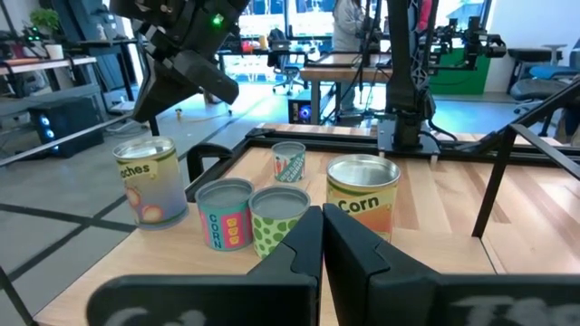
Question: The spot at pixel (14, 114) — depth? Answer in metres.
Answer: About 2.51 m

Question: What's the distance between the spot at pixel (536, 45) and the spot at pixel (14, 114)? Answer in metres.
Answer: About 5.57 m

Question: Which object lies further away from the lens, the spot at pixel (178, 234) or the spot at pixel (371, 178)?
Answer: The spot at pixel (178, 234)

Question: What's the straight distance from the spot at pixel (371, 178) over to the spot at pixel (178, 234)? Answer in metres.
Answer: About 0.24 m

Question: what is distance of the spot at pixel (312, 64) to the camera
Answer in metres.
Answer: About 2.00 m

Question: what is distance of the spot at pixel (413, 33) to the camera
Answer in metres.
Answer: About 0.52 m

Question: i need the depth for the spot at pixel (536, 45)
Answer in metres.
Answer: About 3.55 m

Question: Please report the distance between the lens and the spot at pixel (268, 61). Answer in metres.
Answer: About 3.76 m

